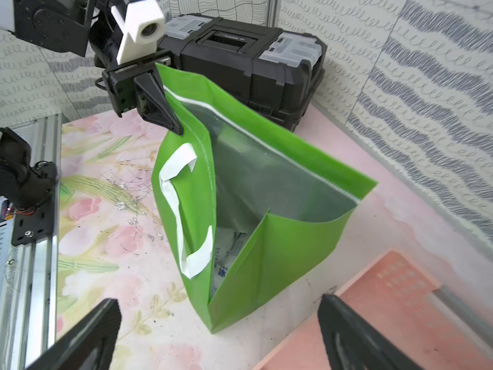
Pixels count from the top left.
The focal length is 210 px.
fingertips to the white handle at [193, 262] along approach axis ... 131 mm.
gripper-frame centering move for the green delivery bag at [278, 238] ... 50 mm right, 28 mm down.
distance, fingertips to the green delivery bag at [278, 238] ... 97 mm.
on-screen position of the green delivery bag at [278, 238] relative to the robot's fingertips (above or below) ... Above.
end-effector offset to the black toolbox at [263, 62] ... 86 mm right, 103 mm up, 413 mm forward.
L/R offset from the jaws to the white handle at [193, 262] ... 31 mm left.
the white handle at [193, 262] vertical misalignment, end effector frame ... 106 mm down.
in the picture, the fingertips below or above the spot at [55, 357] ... Above.
